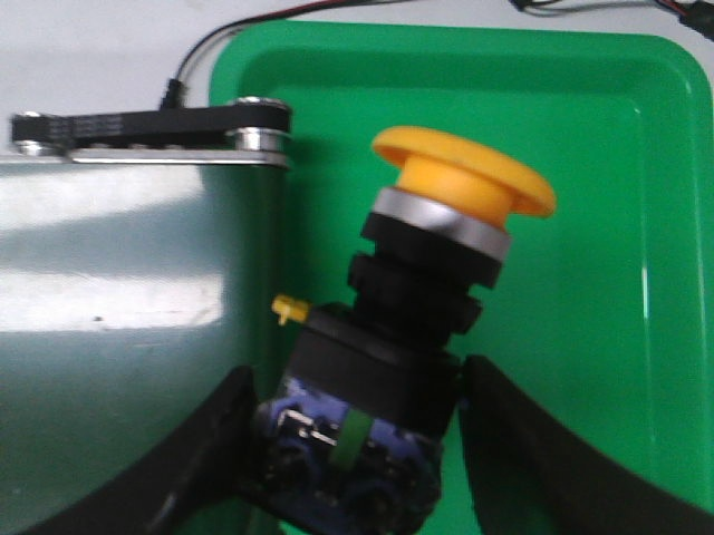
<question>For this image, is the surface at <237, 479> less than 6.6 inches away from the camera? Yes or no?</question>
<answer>Yes.</answer>
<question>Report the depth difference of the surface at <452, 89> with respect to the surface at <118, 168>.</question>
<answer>3.5 inches.</answer>
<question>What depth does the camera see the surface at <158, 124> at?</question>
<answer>8.9 inches.</answer>
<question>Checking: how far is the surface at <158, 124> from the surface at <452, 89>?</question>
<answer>6.2 inches.</answer>
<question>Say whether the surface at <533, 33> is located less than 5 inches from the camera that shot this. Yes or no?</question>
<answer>No.</answer>
